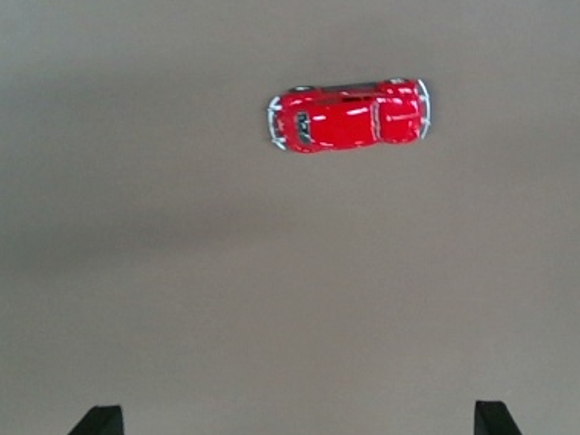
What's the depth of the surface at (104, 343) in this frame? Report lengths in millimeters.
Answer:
524 mm
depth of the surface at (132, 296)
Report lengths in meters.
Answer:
0.504 m
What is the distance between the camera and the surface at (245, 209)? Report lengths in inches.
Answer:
18.6 in
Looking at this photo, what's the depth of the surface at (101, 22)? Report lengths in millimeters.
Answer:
412 mm
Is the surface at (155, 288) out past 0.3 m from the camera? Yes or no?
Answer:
Yes
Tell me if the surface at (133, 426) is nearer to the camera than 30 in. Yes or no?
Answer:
Yes
